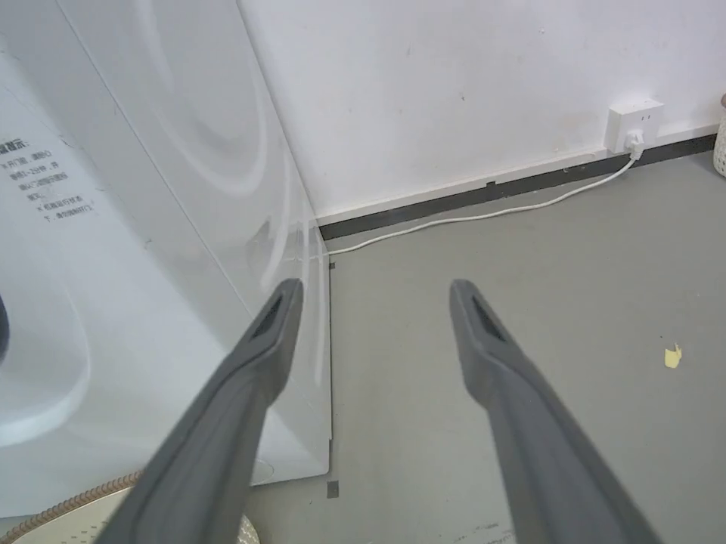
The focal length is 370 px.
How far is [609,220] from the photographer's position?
726 millimetres

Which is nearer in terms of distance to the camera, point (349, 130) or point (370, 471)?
point (370, 471)

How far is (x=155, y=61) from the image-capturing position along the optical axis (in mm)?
270

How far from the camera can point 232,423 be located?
0.07 m

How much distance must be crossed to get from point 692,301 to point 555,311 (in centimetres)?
20.7

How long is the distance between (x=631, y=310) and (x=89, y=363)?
70.9cm

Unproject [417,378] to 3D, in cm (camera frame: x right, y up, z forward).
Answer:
(8.6, -16.8, 58.1)

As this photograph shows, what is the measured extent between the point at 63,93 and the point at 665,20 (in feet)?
2.99

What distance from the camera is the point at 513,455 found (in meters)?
0.07

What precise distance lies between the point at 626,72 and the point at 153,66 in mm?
821

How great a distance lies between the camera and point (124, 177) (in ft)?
0.69

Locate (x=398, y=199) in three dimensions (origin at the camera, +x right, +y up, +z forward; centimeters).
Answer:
(7.7, 16.3, 81.5)

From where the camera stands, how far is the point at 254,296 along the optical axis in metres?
0.36

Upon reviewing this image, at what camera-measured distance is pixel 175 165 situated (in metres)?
0.27

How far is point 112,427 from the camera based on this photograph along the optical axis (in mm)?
358

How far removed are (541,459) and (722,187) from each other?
987mm

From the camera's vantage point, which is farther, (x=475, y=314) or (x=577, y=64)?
(x=577, y=64)

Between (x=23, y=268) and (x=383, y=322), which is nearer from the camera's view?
(x=23, y=268)

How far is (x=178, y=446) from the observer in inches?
2.43

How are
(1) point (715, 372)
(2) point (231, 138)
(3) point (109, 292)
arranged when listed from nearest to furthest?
(3) point (109, 292)
(2) point (231, 138)
(1) point (715, 372)

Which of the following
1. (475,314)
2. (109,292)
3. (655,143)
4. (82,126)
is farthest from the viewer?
(655,143)

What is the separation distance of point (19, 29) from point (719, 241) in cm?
92.4

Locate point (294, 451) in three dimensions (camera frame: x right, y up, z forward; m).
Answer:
(-0.078, -0.205, 0.422)
